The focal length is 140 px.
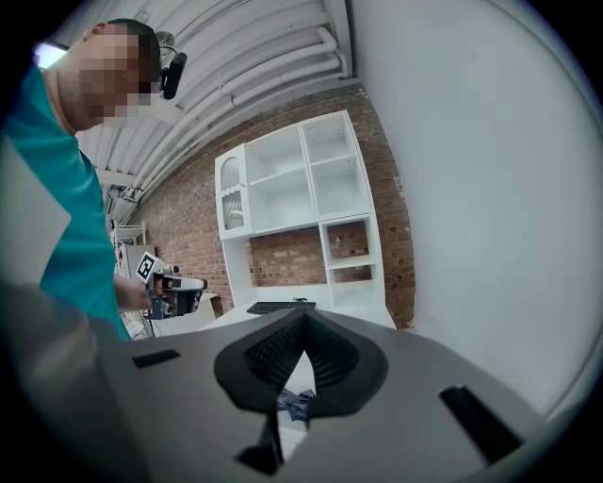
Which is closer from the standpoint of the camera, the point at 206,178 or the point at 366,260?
the point at 366,260

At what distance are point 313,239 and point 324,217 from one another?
13.59 inches

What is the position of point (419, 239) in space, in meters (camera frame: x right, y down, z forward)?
(0.702, -0.015, 0.735)

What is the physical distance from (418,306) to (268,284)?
1165 millimetres

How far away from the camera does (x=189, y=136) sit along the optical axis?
1103mm

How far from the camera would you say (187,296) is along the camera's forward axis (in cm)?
27.7

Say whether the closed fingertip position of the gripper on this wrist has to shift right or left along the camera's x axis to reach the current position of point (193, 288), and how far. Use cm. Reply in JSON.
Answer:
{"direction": "left", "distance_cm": 24.0}

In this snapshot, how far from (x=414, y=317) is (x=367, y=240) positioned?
0.72 meters

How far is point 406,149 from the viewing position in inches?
25.22

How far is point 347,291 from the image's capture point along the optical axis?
2.934 feet

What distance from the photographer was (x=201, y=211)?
137.4 cm

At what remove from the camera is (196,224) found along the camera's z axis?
140.5 cm

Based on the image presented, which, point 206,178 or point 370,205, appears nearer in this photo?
point 370,205

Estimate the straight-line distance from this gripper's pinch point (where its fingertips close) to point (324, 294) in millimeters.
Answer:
869

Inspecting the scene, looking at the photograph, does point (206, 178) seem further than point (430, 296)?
Yes

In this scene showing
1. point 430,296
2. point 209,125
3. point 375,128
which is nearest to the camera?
point 430,296

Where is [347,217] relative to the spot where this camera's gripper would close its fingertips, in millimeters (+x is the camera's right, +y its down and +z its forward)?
(215, -172, 575)

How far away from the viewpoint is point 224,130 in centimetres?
123.4

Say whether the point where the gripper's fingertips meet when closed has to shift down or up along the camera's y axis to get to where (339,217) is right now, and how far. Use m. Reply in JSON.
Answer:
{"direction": "up", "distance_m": 0.173}

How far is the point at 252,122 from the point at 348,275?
1701 mm

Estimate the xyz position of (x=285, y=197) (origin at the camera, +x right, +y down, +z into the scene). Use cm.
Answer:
(-14.6, -32.0, 100.3)

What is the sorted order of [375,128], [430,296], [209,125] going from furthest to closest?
[209,125] → [375,128] → [430,296]

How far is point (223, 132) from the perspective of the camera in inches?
49.59

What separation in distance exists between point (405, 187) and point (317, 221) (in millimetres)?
663

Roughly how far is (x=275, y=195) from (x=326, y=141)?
55.0 cm

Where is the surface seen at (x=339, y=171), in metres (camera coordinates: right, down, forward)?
(0.213, -0.434, 0.813)

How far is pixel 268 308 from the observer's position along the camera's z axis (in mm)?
837
